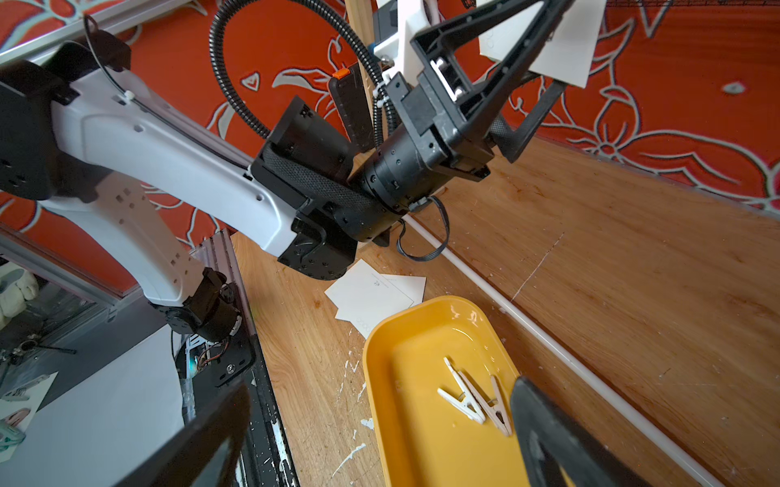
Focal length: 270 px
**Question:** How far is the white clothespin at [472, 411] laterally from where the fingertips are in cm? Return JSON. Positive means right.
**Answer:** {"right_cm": 10.8}

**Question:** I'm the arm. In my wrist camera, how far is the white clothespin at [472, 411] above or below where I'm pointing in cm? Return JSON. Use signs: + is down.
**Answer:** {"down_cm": 23.4}

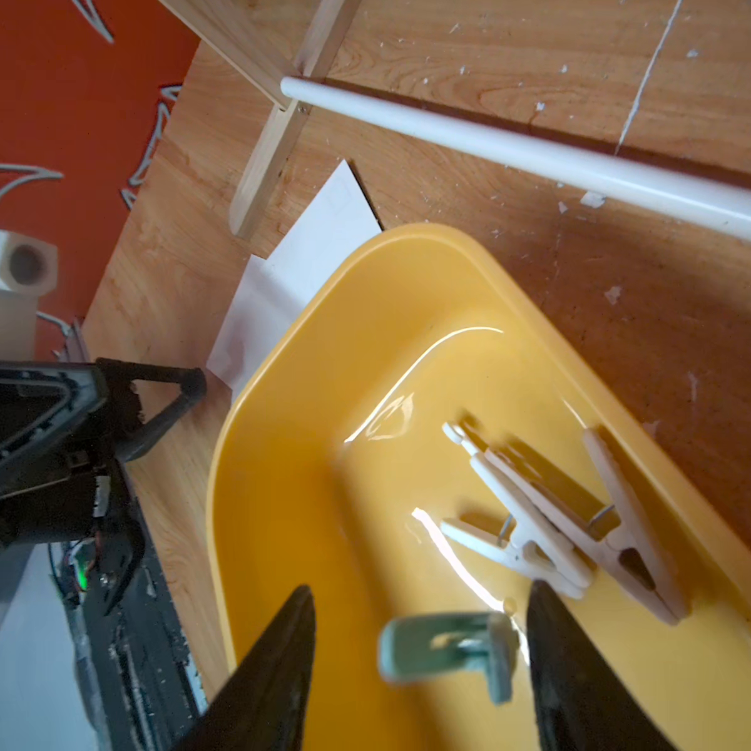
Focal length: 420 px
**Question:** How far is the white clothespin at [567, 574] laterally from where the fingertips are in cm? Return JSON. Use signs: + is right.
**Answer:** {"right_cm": 4.9}

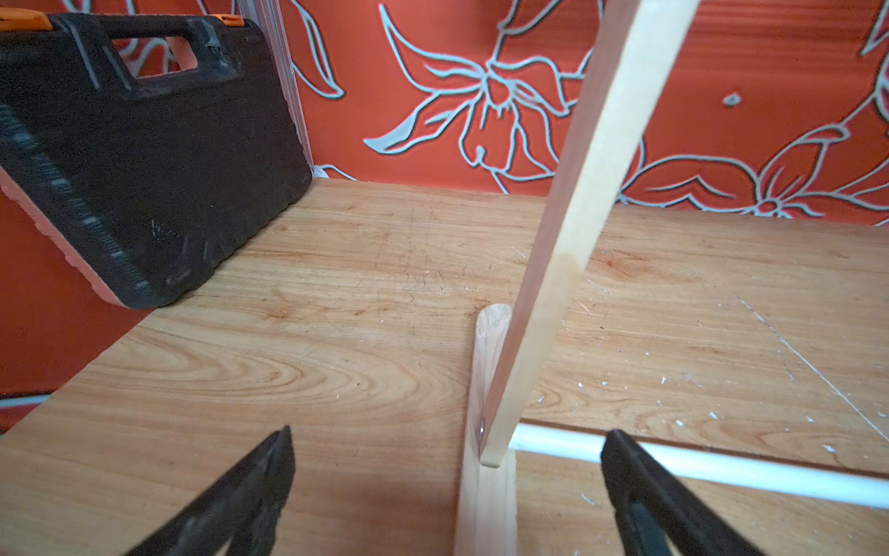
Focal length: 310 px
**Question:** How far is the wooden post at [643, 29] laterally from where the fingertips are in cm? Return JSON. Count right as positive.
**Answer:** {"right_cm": 3.8}

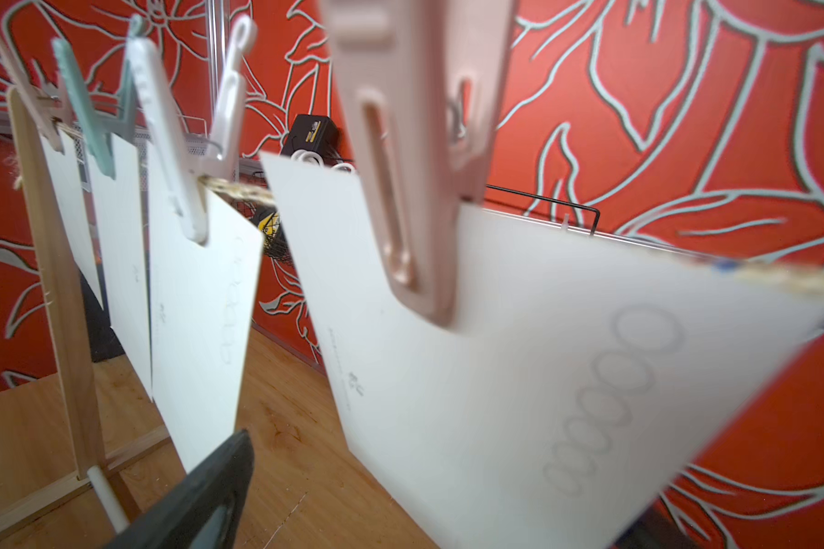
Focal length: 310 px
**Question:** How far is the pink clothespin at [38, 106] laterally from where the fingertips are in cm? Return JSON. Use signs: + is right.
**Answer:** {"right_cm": -26.7}

